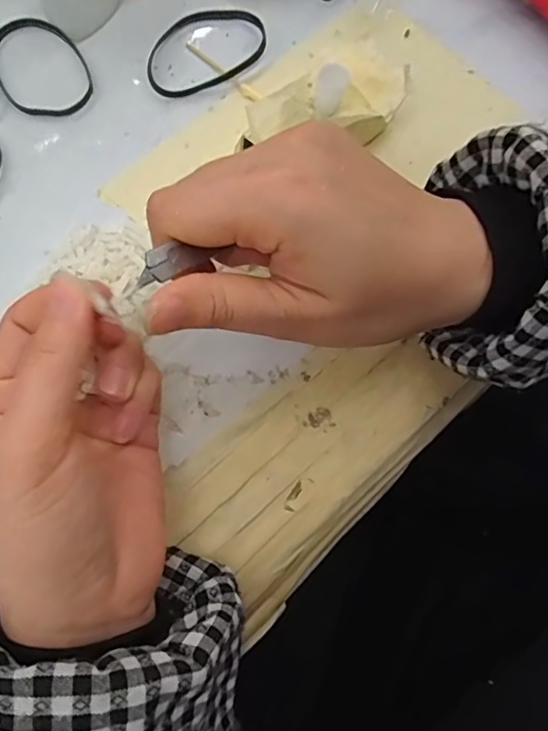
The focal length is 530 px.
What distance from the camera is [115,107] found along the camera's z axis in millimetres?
283

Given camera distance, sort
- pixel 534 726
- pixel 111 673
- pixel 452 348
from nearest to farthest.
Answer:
pixel 111 673
pixel 452 348
pixel 534 726

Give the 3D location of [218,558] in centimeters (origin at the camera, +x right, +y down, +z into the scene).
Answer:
(-2.4, 8.2, 22.0)

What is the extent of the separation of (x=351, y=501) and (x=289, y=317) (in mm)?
101

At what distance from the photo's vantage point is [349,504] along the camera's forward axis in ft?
0.80

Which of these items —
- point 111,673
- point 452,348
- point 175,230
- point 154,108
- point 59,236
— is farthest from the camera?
point 154,108

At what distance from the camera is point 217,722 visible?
0.673 ft

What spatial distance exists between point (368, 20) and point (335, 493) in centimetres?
25.6

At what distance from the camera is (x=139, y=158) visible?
276 mm

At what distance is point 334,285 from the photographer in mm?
181

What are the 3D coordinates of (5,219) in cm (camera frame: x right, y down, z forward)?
(-13.9, -7.5, 25.9)

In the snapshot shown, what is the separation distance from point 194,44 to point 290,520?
0.860ft

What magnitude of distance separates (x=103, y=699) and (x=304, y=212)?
0.15 m

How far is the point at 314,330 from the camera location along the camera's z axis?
19.1 centimetres

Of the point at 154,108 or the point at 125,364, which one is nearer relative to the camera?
the point at 125,364

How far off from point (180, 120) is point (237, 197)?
14.5 centimetres

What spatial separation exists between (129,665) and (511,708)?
36.1 centimetres

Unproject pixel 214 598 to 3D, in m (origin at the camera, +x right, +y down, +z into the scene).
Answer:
(-0.022, 0.084, 0.186)

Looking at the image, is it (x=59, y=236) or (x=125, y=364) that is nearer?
(x=125, y=364)

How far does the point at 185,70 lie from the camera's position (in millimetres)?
293

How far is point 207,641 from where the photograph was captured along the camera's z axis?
0.16 metres

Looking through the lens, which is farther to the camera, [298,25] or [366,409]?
[298,25]

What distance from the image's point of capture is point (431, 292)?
0.19 meters
